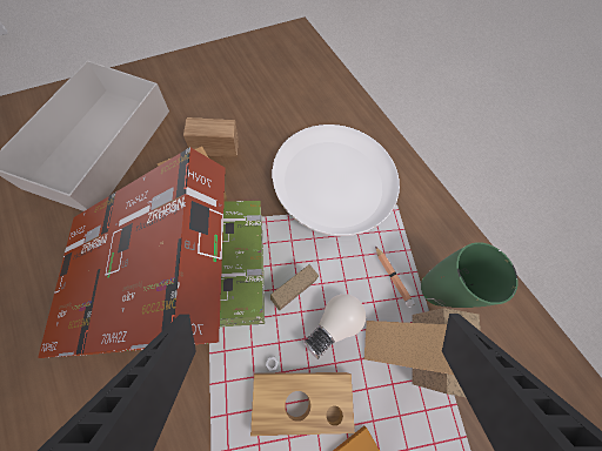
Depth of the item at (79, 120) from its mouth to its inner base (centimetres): 5
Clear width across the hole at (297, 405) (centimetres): 3
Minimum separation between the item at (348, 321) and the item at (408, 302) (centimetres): 6
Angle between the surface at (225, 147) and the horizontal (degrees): 90
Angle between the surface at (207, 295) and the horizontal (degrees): 52
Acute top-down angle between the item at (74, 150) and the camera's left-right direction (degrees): 72
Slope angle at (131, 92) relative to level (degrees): 89
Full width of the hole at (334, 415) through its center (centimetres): 2
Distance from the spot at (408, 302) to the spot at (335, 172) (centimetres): 21
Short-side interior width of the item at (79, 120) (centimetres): 10
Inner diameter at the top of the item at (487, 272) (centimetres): 6
